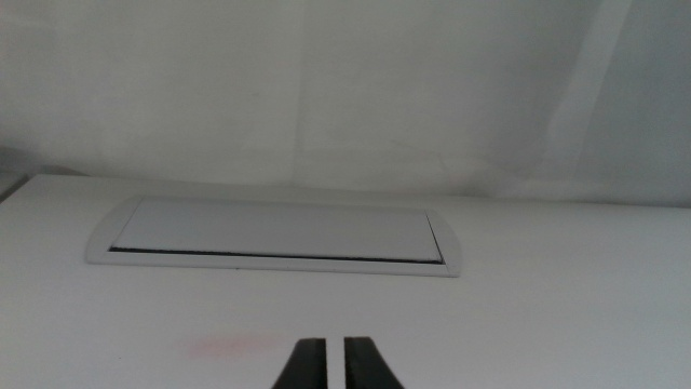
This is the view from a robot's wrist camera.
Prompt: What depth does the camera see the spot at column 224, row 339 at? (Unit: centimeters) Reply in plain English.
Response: Depth: 34.8 cm.

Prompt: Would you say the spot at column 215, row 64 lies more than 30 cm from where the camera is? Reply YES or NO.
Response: YES

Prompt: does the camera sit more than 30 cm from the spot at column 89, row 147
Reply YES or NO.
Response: YES

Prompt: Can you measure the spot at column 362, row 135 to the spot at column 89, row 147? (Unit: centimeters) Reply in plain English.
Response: Best guess: 30.1 cm.

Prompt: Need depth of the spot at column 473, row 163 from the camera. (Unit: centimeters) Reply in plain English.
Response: Close to 56.3 cm.

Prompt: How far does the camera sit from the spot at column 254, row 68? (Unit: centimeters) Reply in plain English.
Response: It's 49.2 cm away.

